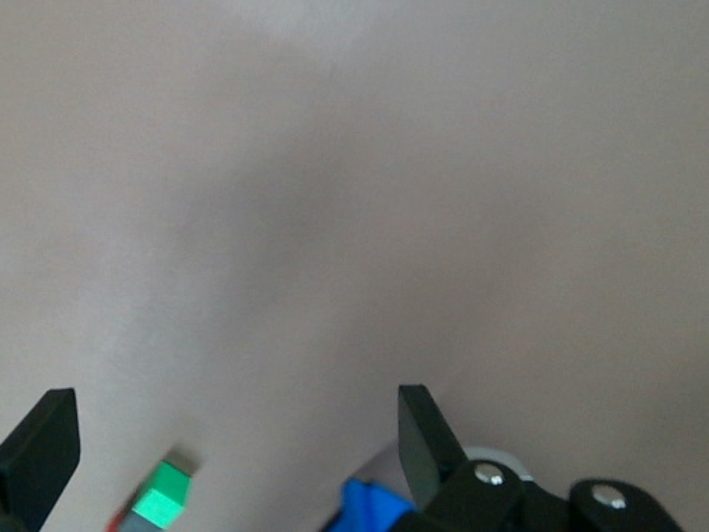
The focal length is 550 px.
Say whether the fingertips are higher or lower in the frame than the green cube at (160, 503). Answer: The fingertips are higher in the frame.
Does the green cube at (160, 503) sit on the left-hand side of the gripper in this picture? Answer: yes
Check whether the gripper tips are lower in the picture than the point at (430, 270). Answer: Yes.
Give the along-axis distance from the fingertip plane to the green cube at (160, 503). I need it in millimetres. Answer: About 318 millimetres along the axis.
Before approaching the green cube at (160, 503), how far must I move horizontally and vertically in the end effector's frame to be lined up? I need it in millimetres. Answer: Move 94 millimetres to the left and 268 millimetres down.
